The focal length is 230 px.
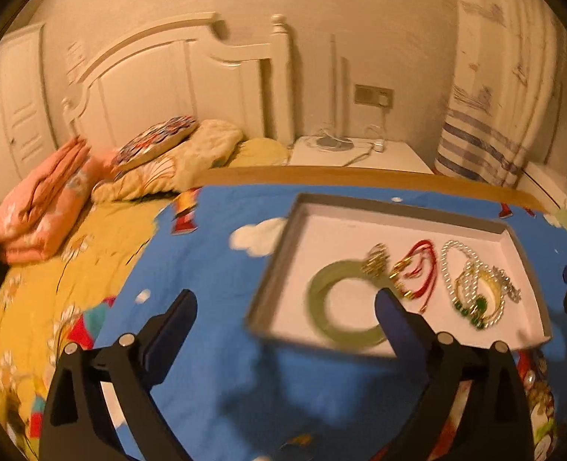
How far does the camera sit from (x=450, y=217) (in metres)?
0.22

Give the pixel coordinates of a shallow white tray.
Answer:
[399, 208]

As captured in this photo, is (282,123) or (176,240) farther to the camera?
(282,123)

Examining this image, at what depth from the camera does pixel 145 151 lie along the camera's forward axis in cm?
64.4

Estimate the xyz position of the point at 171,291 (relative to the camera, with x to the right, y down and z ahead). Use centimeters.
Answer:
(-10.7, 5.8, 19.6)

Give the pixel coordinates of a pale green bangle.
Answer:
[321,312]

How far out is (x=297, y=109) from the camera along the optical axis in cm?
89.9

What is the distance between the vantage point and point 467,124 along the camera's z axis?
51.9cm

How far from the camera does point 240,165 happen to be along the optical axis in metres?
0.78

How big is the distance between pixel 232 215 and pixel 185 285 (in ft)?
0.37

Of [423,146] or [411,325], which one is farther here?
[423,146]

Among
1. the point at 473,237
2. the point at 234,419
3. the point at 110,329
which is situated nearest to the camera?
the point at 234,419

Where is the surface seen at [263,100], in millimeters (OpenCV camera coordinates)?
(-85, -552, 866)

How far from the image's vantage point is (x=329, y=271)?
0.19 meters

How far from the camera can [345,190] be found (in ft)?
0.99

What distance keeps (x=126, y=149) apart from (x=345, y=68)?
3.031 ft

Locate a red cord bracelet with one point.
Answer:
(427, 267)

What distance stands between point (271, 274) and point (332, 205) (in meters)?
0.12

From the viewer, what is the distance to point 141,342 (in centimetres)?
6.5

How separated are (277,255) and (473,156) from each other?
2.603ft

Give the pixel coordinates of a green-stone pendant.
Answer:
[480,306]

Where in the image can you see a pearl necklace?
(454, 267)
